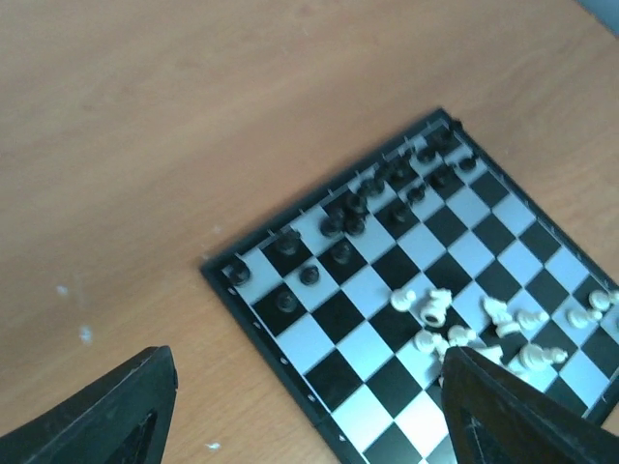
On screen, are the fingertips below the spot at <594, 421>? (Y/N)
N.

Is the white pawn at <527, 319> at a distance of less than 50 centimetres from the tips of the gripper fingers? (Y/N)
Y

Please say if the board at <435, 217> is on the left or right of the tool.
The board at <435, 217>? right.

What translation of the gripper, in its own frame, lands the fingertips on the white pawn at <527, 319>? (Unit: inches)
You'd move 6.9 inches to the right, 4.5 inches down and 6.7 inches forward.

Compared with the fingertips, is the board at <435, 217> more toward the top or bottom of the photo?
The board at <435, 217> is nearer the top of the photo than the fingertips.

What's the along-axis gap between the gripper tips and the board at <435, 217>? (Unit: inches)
About 9.2 inches.

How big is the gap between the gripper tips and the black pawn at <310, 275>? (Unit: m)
About 0.193 metres from the black pawn at <310, 275>.

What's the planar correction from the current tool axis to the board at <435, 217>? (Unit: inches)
In the gripper's frame, pointing the fingers straight at the board at <435, 217> calls for a shift of 4.4 inches to the right and 2.1 inches down.

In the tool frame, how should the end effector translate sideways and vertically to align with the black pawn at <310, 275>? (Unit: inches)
The in-plane displacement from the gripper axis to the black pawn at <310, 275> amounts to 0.1 inches to the right and 3.1 inches down.

